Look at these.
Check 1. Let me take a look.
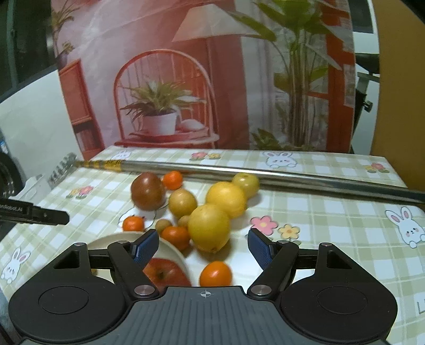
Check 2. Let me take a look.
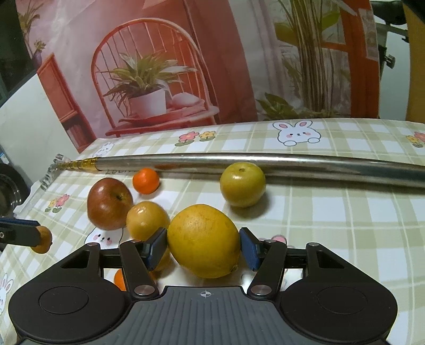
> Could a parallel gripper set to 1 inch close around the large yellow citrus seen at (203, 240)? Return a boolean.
False
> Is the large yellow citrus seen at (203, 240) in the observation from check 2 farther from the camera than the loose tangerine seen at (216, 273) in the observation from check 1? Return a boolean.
False
